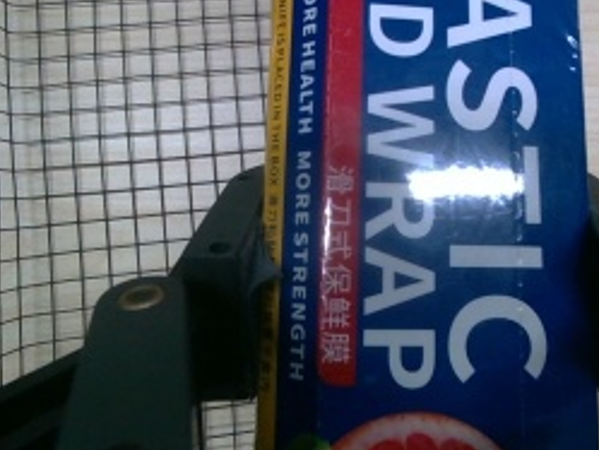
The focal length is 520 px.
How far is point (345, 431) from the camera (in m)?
0.070
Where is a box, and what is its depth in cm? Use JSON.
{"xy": [429, 357], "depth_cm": 7.4}
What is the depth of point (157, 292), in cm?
6.8
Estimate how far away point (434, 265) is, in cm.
7.6
